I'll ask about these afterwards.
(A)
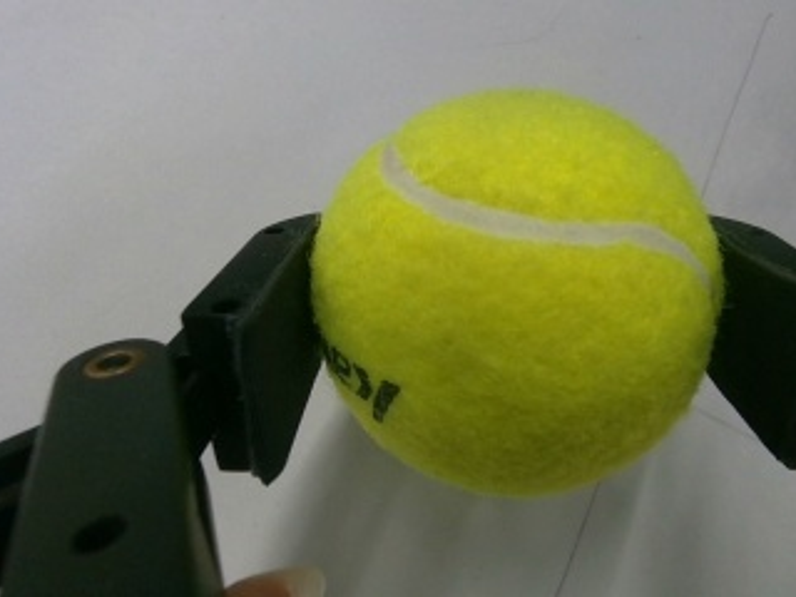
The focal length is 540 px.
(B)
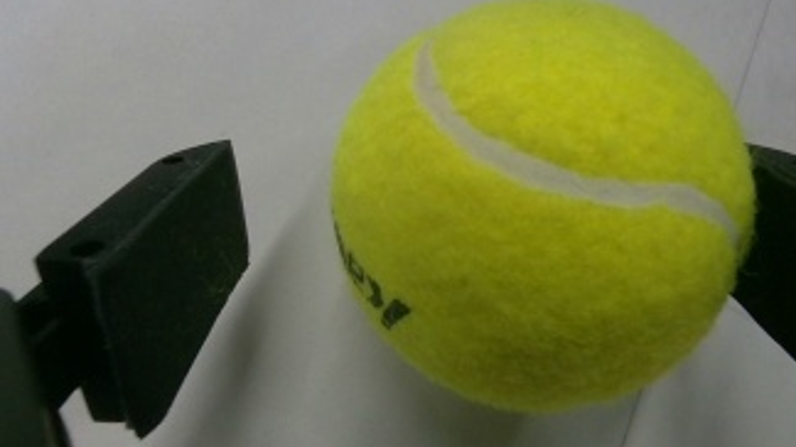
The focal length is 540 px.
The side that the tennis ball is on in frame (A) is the right.
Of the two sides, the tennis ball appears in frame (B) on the right.
